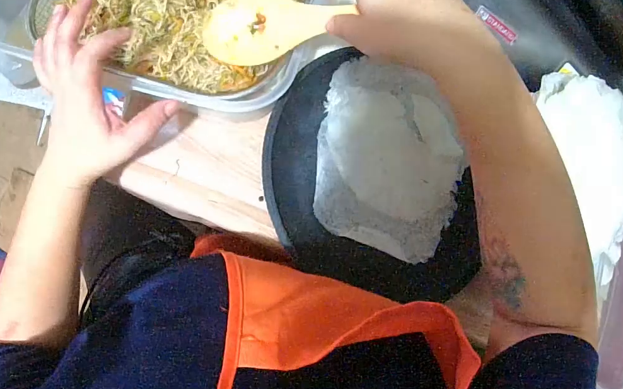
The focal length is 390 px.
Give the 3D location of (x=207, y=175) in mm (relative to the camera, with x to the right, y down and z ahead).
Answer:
(-103, -20, 383)

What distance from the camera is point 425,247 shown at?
1.420 feet

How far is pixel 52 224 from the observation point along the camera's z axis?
10.32 inches

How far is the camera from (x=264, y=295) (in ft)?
0.895

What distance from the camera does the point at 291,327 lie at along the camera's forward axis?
0.250 metres

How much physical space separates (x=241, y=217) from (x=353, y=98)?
6.98 inches

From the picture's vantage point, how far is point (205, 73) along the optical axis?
13.44 inches

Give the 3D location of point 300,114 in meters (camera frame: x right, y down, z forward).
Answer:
(-0.009, -0.083, 0.400)

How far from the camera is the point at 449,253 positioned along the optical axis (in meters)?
0.437

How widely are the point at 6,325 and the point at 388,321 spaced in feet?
1.007

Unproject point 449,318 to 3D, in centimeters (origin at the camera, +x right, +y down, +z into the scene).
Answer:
(9.7, 7.7, 24.3)

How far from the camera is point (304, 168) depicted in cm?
39.9

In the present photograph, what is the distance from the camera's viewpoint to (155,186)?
0.367 meters

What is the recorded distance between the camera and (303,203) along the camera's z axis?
0.397 metres
